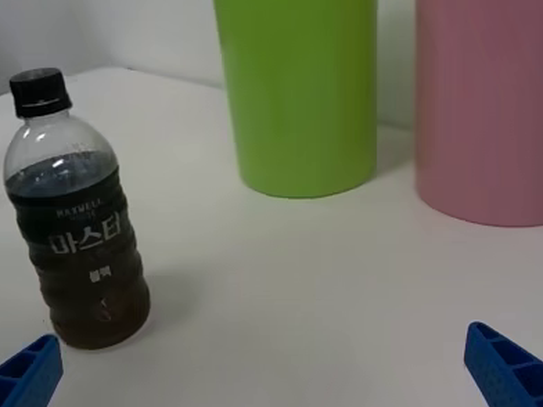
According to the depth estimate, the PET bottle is 12.6 inches from the camera.
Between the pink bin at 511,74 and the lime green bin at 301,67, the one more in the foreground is the pink bin.
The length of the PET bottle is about 7.3 inches.
